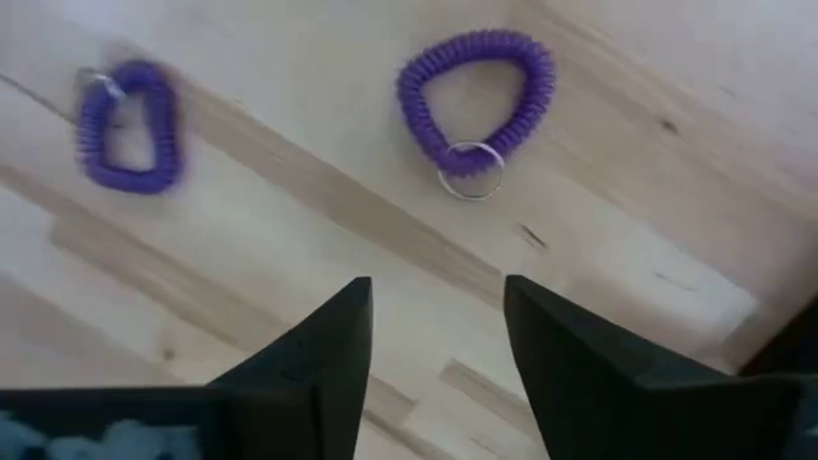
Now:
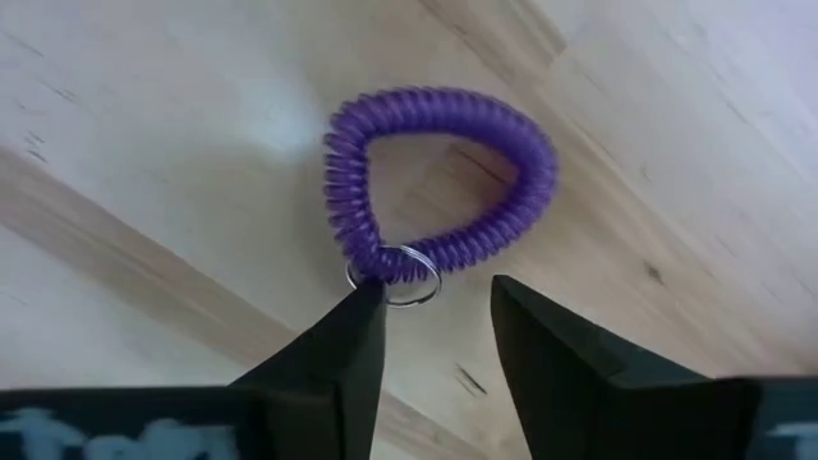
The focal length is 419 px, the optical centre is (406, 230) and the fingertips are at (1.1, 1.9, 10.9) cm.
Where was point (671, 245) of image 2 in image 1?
[679, 101]
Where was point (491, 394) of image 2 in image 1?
[549, 246]
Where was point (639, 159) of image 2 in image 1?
[634, 35]
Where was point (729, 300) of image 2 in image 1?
[745, 142]
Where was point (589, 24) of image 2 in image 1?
out of view
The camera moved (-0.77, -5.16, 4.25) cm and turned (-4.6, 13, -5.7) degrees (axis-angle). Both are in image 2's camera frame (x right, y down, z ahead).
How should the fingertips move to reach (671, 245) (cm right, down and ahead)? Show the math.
Match in image 1: (679, 101)
Lens distortion: small
Without the rotation = (679, 101) rotated by (4.6, -13, 5.7) degrees = (575, 101)
Parallax in y = 101 - 245 = -144 px
Pixels from centre = 101 - 230 = -129 px
Depth = (focal length × move down - pixels from centre × move ahead) / parallax = (419 × (-5.16) - (-129) × 4.25) / (-144) = (-2162.04 - (-548.25)) / (-144) = -1613.79 / (-144) = 11.2 cm
Right of the camera = (x - centre x) × depth / focal length = (671 - 406) × 11.2 / 419 = 7.1 cm
Down from the camera = (y - centre y) × depth / focal length = (245 - 230) × 11.2 / 419 = 0.4 cm
From the fingertips = (right, down, depth) - fingertips = (7.1, 0.4, 11.2) - (1.1, 1.9, 10.9) = (6.0, -1.5, 0.3) cm
Would the fingertips close on that exact spot? no
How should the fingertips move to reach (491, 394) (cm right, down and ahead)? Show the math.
Match in image 1: (549, 246)
Lens distortion: small
Without the rotation = (549, 246) rotated by (4.6, -13, 5.7) degrees = (448, 221)
Parallax in y = 221 - 394 = -173 px
Pixels from centre = 221 - 230 = -9 px
Depth = (focal length × move down - pixels from centre × move ahead) / parallax = (419 × (-5.16) - (-9) × 4.25) / (-173) = (-2162.04 - (-38.25)) / (-173) = -2123.79 / (-173) = 12.3 cm
Right of the camera = (x - centre x) × depth / focal length = (491 - 406) × 12.3 / 419 = 2.5 cm
Down from the camera = (y - centre y) × depth / focal length = (394 - 230) × 12.3 / 419 = 4.8 cm
From the fingertips = (right, down, depth) - fingertips = (2.5, 4.8, 12.3) - (1.1, 1.9, 10.9) = (1.4, 2.9, 1.4) cm
Would the fingertips close on that exact spot? no
